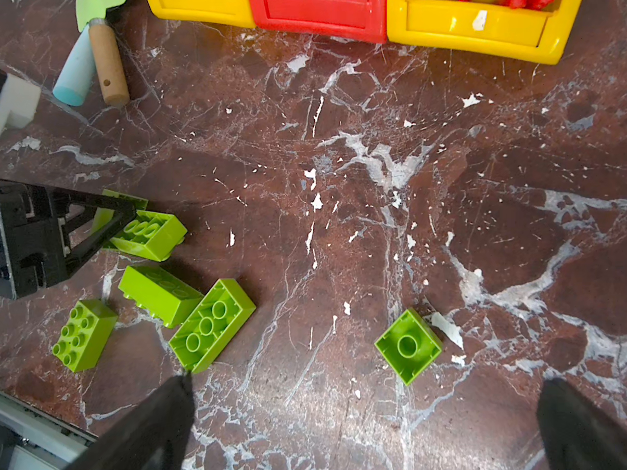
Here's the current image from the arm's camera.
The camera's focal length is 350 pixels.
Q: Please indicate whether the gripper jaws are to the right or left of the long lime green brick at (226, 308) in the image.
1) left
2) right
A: 2) right
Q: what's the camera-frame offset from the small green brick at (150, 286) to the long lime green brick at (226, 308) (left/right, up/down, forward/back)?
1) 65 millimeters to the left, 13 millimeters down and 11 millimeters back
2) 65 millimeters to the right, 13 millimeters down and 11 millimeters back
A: 2) 65 millimeters to the right, 13 millimeters down and 11 millimeters back
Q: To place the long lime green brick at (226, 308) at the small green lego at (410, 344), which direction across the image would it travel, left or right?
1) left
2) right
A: 2) right
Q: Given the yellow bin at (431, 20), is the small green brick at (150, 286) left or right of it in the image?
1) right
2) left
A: 2) left
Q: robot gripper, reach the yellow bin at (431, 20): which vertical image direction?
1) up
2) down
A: 1) up
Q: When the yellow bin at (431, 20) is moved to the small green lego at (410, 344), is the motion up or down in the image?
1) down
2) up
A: 1) down
